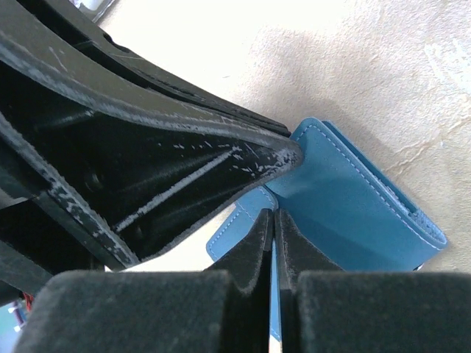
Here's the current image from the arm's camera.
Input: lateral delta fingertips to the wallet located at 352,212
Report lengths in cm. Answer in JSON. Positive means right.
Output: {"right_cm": 3.2}
